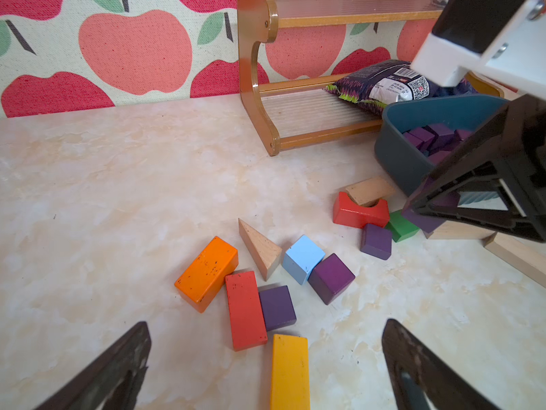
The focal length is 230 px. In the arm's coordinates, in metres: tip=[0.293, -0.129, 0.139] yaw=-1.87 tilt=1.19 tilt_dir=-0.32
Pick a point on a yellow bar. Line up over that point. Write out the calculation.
Yellow bar: at (289, 372)
Where the gripper would land: (256, 373)
Gap right in the picture: about 0.024 m
Gap up in the picture: about -0.001 m
Picture right, in the arm's axes = (cos(yaw), sin(yaw)) = (cos(-1.87), sin(-1.87)) = (-0.295, -0.956)
Picture up, in the arm's axes = (-sin(yaw), cos(yaw)) = (0.956, -0.295)
Move = gap right * picture right + gap up * picture up = 0.024 * (-0.295, -0.956) + (-0.001) * (0.956, -0.295) = (-0.008, -0.023) m
Goal = tip + move = (0.293, -0.129) + (-0.008, -0.023) = (0.285, -0.152) m
Length of the move = sqrt((-0.008)^2 + (-0.023)^2) = 0.024 m
Already lined up (within 0.02 m)? 0.024 >= 0.02, so no
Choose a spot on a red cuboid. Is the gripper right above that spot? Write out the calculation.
Red cuboid: at (244, 310)
Where the gripper would land: (256, 373)
Gap right in the picture: about -0.013 m
Gap up in the picture: about 0.042 m
Picture right, in the arm's axes = (cos(yaw), sin(yaw)) = (cos(-1.87), sin(-1.87)) = (-0.295, -0.956)
Picture up, in the arm's axes = (-sin(yaw), cos(yaw)) = (0.956, -0.295)
Move = gap right * picture right + gap up * picture up = -0.013 * (-0.295, -0.956) + 0.042 * (0.956, -0.295) = (0.044, 0.000) m
Goal = tip + move = (0.293, -0.129) + (0.044, 0.000) = (0.337, -0.129) m
Length of the move = sqrt(0.044^2 + 0.000^2) = 0.044 m
Lined up (within 0.02 m)? 0.044 >= 0.02, so no
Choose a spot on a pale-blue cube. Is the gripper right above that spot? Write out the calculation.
Pale-blue cube: at (302, 259)
Where the gripper would land: (256, 373)
Gap right in the picture: about 0.043 m
Gap up in the picture: about 0.083 m
Picture right, in the arm's axes = (cos(yaw), sin(yaw)) = (cos(-1.87), sin(-1.87)) = (-0.295, -0.956)
Picture up, in the arm's axes = (-sin(yaw), cos(yaw)) = (0.956, -0.295)
Move = gap right * picture right + gap up * picture up = 0.043 * (-0.295, -0.956) + 0.083 * (0.956, -0.295) = (0.067, -0.066) m
Goal = tip + move = (0.293, -0.129) + (0.067, -0.066) = (0.360, -0.195) m
Length of the move = sqrt(0.067^2 + (-0.066)^2) = 0.094 m
Lined up (within 0.02 m)? 0.094 >= 0.02, so no
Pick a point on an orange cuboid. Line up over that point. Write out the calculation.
Orange cuboid: at (207, 273)
Where the gripper would land: (256, 373)
Gap right in the picture: about -0.047 m
Gap up in the picture: about 0.068 m
Picture right, in the arm's axes = (cos(yaw), sin(yaw)) = (cos(-1.87), sin(-1.87)) = (-0.295, -0.956)
Picture up, in the arm's axes = (-sin(yaw), cos(yaw)) = (0.956, -0.295)
Move = gap right * picture right + gap up * picture up = -0.047 * (-0.295, -0.956) + 0.068 * (0.956, -0.295) = (0.079, 0.025) m
Goal = tip + move = (0.293, -0.129) + (0.079, 0.025) = (0.372, -0.104) m
Length of the move = sqrt(0.079^2 + 0.025^2) = 0.083 m
Already lined up (within 0.02 m)? 0.083 >= 0.02, so no
